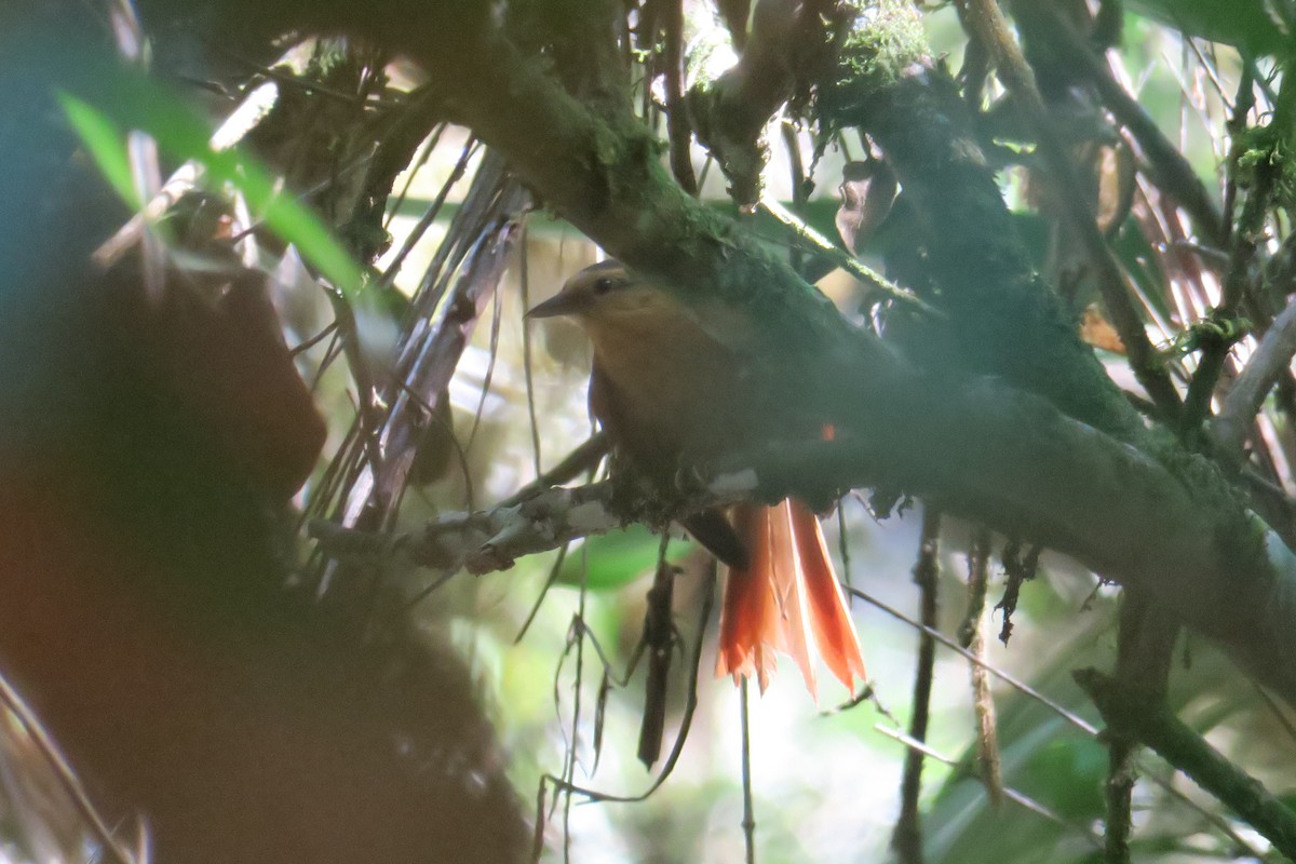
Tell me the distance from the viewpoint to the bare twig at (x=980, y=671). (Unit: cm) 49.5 centimetres
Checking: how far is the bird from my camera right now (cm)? 53.9 centimetres
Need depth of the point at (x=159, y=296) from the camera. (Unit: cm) 38.3 centimetres
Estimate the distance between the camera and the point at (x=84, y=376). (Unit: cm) 36.0 centimetres
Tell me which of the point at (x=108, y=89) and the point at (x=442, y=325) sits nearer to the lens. The point at (x=108, y=89)
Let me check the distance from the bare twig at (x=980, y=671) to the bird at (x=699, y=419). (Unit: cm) 12.7 centimetres
